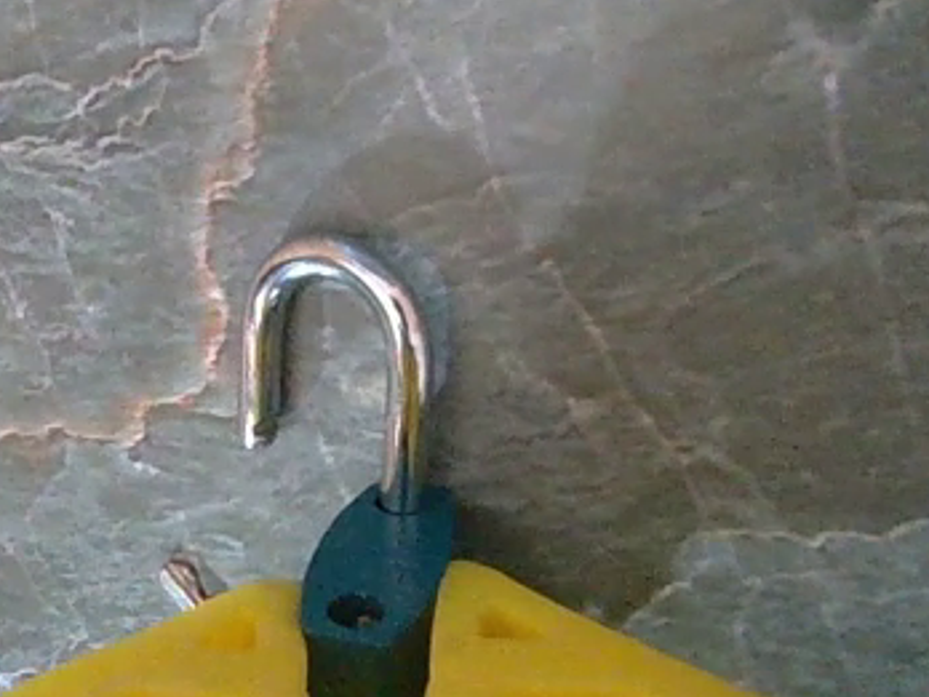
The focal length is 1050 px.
For the fingertips to be even with the shackle located at [340, 337], the arm must advance 0.018 meters.
The in-plane displacement between the gripper axis and the padlock located at [383, 538] amounts to 0.000 meters right and 0.007 meters up.
Lining up the fingers on the shackle located at [340, 337] means moving them 0.004 meters left and 0.019 meters up.
